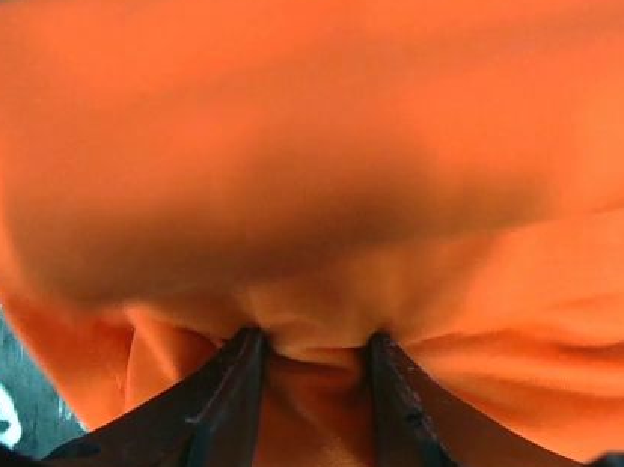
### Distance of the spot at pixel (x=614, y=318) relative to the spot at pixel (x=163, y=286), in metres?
0.101

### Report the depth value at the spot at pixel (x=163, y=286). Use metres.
0.126

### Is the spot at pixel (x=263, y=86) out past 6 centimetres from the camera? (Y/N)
Y

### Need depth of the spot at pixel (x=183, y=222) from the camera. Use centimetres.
12.1

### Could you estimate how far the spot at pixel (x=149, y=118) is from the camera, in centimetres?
11.7

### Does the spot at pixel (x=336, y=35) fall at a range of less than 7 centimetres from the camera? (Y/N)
N

